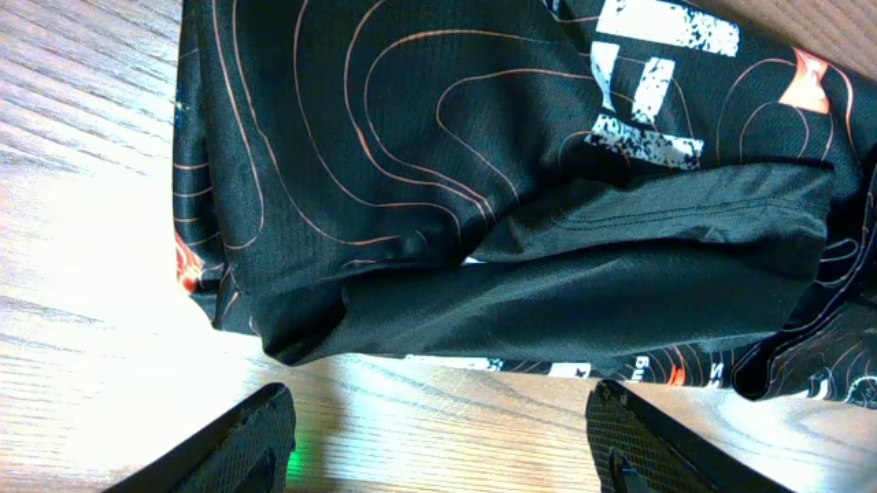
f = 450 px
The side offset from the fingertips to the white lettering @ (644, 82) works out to 7 cm right.
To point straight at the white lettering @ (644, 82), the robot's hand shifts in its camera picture up.
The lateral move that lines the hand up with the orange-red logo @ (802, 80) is 14 cm right.
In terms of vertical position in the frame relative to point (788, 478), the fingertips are further up.
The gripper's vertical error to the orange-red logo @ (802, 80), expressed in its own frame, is 6 cm up.
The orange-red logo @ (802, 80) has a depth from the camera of 17 cm.
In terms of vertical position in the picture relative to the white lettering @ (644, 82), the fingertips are further down.
